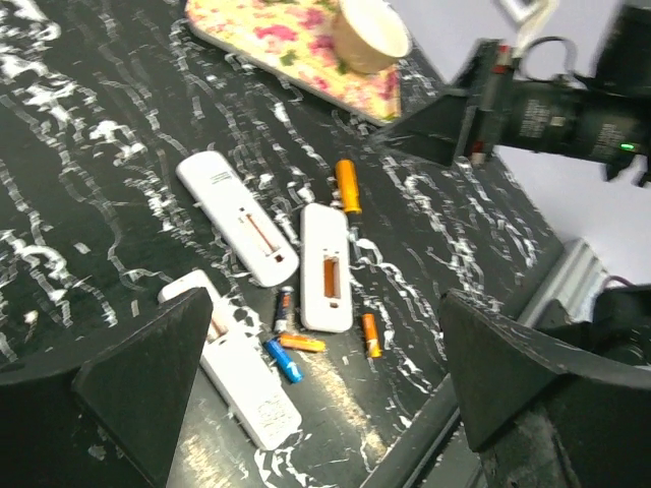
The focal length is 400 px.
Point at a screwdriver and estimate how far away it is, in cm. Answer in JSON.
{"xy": [344, 170], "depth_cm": 46.4}
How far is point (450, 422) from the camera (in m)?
0.417
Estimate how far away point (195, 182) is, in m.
0.357
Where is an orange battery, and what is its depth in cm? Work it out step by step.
Position in the image: (299, 343)
Opposite edges: (277, 339), (325, 347)
Size in the image = sqrt((325 - 277)^2 + (347 - 339)^2) = 49 px
Real size ≈ 4.5 cm
Distance from the camera = focal length * real size / size in the image = 400 * 4.5 / 49 = 36.7 cm
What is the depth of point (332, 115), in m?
0.514
